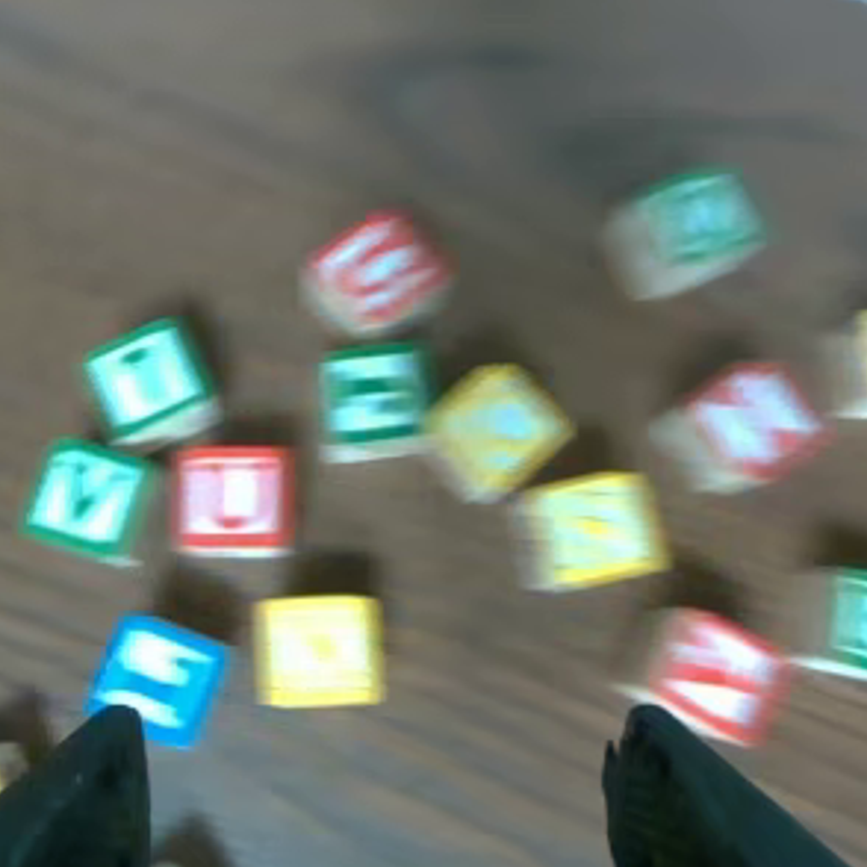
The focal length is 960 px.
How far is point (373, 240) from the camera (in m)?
0.303
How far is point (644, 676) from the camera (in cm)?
29.1
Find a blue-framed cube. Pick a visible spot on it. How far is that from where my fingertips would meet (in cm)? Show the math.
Where the fingertips would meet: pixel (363, 761), depth ≈ 9.5 cm
Blue-framed cube: pixel (166, 662), depth ≈ 27.2 cm
Ahead = object depth - fingertip depth = 27.2 - 9.5 = 17.7 cm
Right of the fingertips ≈ -5.8 cm
Down from the fingertips ≈ 3.4 cm
Distance = sqrt(ahead^2 + right^2 + down^2) = sqrt(17.7^2 + (-5.8)^2 + 3.4^2) = 18.9 cm
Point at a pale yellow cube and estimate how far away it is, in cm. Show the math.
Location: (591, 514)
Opposite edges: (578, 477), (601, 581)
Apparent span = sqrt((601 - 578)^2 + (581 - 477)^2) = 107 px
True span ≈ 3.1 cm
Distance = focal length * true span / apparent span = 960 * 3.1 / 107 = 27.8 cm
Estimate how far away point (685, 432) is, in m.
0.308
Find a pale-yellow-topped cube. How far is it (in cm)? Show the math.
Location: (317, 632)
Opposite edges: (258, 651), (381, 651)
Apparent span = 381 - 258 = 123 px
True span ≈ 3.5 cm
Distance = focal length * true span / apparent span = 960 * 3.5 / 123 = 27.3 cm
